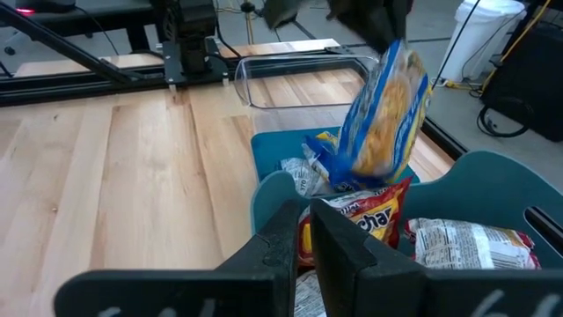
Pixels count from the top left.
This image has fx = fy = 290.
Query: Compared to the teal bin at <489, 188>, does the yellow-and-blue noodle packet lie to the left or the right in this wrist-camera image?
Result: Left
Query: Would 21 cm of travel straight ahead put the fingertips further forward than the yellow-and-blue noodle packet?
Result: Yes
